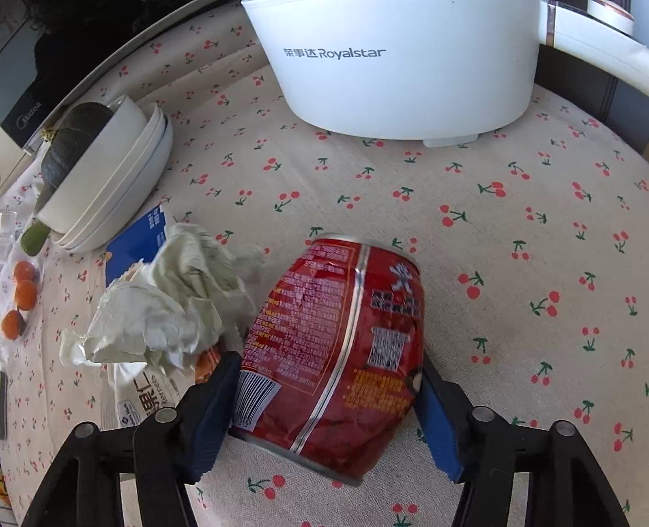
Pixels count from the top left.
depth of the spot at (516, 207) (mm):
140
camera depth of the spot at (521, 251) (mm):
128
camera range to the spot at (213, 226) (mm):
189
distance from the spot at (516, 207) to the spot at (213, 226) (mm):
192
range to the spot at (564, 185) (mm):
138
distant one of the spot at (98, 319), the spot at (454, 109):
spot at (454, 109)
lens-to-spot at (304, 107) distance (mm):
187
